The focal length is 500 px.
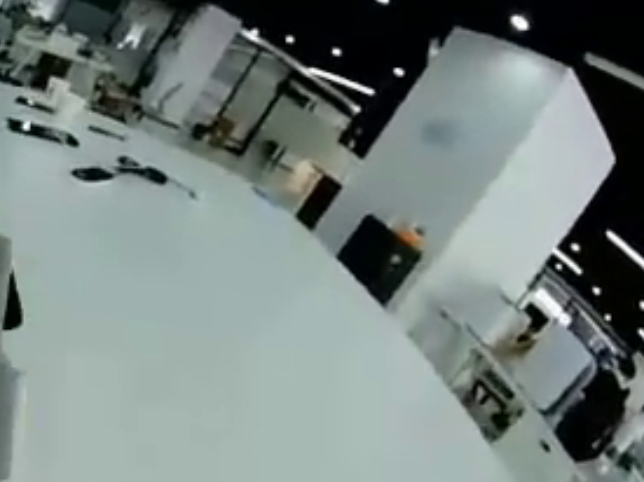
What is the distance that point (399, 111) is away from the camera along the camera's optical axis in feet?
10.701

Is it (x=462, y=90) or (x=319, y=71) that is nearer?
(x=462, y=90)

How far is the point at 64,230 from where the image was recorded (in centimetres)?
58.1

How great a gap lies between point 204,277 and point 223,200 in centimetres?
63.2

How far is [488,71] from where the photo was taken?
290.9cm

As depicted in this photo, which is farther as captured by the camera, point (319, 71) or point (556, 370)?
point (319, 71)

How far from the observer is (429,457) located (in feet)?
2.367

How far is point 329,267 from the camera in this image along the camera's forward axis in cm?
140.8

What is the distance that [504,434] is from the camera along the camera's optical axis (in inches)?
84.76

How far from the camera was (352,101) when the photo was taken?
21.518 ft

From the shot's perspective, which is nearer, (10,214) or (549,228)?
(10,214)

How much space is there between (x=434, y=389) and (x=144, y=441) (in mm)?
851

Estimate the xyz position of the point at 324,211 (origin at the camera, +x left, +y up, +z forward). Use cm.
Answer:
(-2.2, 19.6, 333.8)

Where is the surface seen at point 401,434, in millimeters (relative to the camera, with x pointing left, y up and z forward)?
(-132, -282, 716)

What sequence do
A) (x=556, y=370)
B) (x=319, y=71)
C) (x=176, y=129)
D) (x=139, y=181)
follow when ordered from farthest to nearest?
1. (x=319, y=71)
2. (x=176, y=129)
3. (x=556, y=370)
4. (x=139, y=181)

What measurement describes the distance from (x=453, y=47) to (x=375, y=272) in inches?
68.70

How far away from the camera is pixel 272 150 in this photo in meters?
6.735

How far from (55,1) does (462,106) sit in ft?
16.899

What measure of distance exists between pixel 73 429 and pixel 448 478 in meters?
0.605

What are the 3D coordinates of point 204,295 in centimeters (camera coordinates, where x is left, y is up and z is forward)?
(16.2, -7.6, 67.1)

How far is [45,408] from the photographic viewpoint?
0.984 ft

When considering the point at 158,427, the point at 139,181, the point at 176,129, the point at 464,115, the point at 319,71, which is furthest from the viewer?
the point at 319,71

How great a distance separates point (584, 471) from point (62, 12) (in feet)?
22.407
